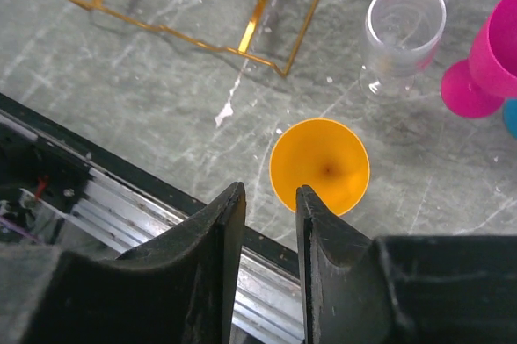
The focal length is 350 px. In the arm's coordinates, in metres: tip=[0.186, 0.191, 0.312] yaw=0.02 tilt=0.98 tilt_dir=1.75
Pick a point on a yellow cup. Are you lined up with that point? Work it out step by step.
Yellow cup: at (318, 154)
Where the gripper would land if lowered vertically: (329, 181)
Offset right in the picture ≈ -0.008 m
Offset up in the picture ≈ 0.028 m
Picture right, in the arm's axes = (cos(yaw), sin(yaw)) = (cos(0.02), sin(0.02)) = (1.000, 0.020)
Picture up, in the arm's axes = (-sin(yaw), cos(yaw)) = (-0.020, 1.000)
Move = offset right · picture right + offset up · picture up = -0.008 · (1.000, 0.020) + 0.028 · (-0.020, 1.000) = (-0.009, 0.028) m
Target = tip + move = (0.186, 0.191) + (-0.009, 0.028) = (0.177, 0.219) m
Length of the move = √((-0.009)² + 0.028²) = 0.029 m
Lined up (within 0.02 m)? 0.029 ≥ 0.02, so no
